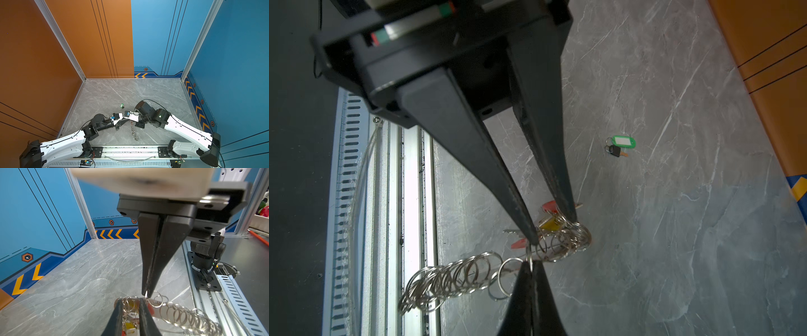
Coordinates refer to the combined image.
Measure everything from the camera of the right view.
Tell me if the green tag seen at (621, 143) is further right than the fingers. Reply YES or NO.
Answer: YES
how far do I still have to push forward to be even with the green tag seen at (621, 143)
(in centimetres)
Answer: about 27.1 cm
